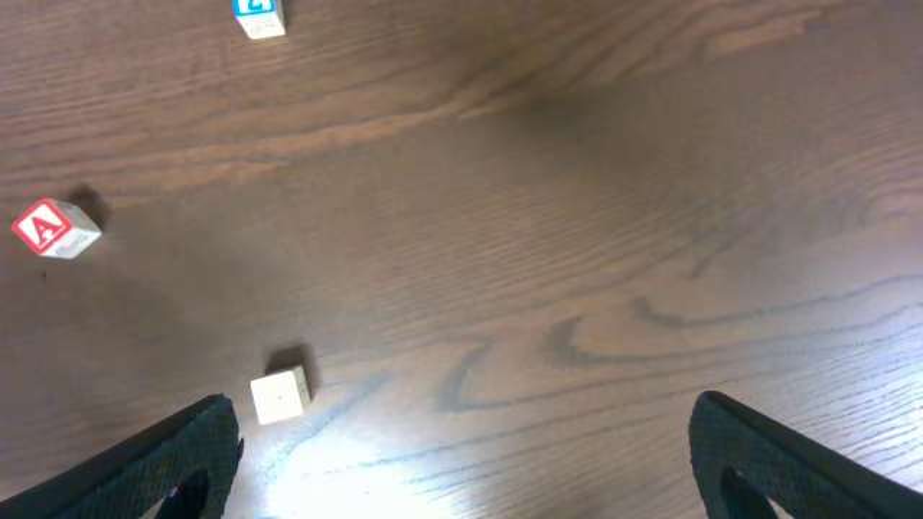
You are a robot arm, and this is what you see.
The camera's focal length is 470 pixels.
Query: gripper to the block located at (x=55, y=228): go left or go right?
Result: left
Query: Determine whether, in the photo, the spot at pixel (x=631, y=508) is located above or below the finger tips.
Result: below
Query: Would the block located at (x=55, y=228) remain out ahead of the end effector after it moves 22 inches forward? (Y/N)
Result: N
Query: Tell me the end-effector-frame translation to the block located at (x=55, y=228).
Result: 11.0 inches to the left, 1.7 inches down, 8.9 inches forward
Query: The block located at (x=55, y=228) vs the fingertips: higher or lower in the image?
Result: higher
